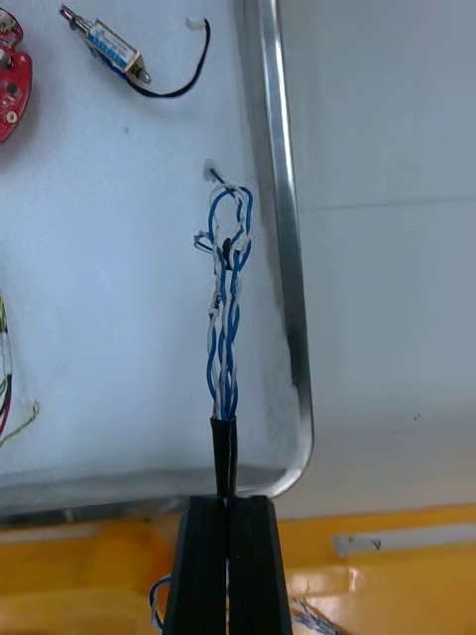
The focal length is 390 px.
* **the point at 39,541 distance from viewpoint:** 25.4 cm.
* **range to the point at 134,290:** 23.8 cm.
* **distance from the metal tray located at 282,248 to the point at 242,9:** 14.0 cm.
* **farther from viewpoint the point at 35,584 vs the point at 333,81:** The point at 333,81.
